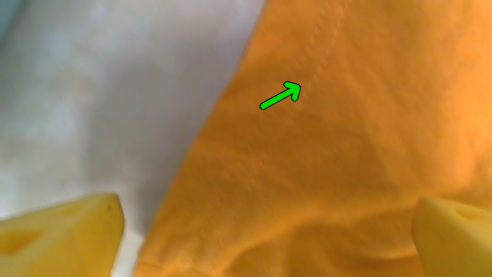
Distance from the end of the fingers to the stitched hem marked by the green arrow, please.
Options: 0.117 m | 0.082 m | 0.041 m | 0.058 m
0.041 m

